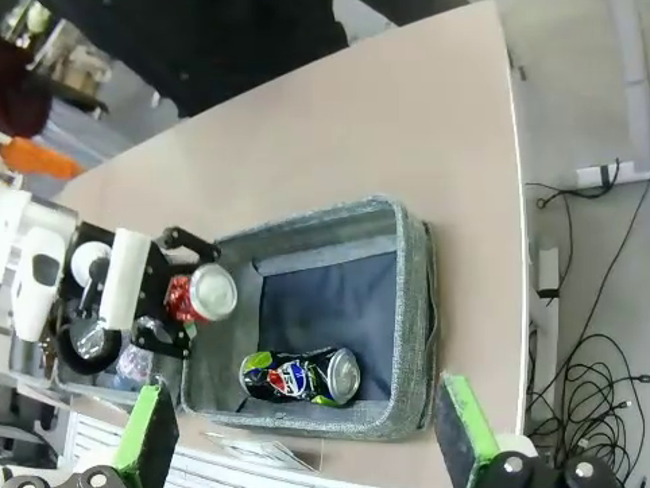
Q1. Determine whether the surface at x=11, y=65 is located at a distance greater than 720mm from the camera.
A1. yes

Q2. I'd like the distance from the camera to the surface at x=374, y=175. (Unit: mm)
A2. Close to 599mm.

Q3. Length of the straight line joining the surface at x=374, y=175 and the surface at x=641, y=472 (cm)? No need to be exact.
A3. They're about 97cm apart.

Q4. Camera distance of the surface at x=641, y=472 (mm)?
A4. 894mm or so.

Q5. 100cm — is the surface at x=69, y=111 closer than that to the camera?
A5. no

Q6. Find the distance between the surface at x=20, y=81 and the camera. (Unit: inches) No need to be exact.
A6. The camera is 72in from the surface at x=20, y=81.

